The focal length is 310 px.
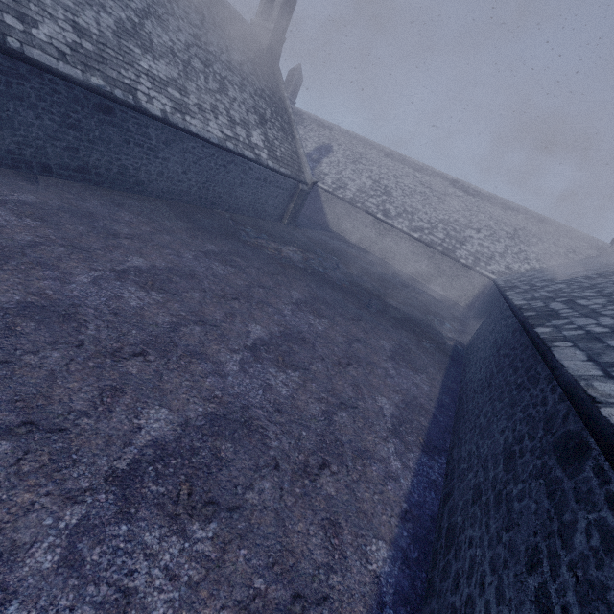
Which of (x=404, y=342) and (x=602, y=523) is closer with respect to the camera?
(x=602, y=523)

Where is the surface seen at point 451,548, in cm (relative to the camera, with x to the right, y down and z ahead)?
(177, 296, 377)

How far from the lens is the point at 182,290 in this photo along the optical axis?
7.14 meters

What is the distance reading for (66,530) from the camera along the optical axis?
2.71m

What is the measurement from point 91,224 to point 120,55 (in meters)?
6.30

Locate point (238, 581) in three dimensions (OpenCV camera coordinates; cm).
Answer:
(-66, 264, 294)

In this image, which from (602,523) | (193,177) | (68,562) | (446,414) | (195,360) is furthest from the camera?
(193,177)

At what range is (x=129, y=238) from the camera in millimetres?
8211

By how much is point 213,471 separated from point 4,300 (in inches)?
159

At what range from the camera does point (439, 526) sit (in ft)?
14.6

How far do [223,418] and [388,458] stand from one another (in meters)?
2.96

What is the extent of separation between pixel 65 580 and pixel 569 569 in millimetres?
3802

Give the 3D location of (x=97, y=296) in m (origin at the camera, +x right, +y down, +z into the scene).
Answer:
(-3.81, -0.18, 5.58)

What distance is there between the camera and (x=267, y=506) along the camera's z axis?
3.70m

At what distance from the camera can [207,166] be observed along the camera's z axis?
44.2 ft

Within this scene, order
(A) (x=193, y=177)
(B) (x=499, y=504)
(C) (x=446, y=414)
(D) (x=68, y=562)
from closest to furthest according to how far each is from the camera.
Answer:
(D) (x=68, y=562), (B) (x=499, y=504), (C) (x=446, y=414), (A) (x=193, y=177)

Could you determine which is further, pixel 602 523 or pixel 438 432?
pixel 438 432

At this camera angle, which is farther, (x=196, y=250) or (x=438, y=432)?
(x=196, y=250)

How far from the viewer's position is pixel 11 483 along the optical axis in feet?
9.24

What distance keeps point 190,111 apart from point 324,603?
1468 cm

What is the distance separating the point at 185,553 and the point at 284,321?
18.1 ft

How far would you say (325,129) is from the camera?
33.6 meters

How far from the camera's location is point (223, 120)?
44.9 ft
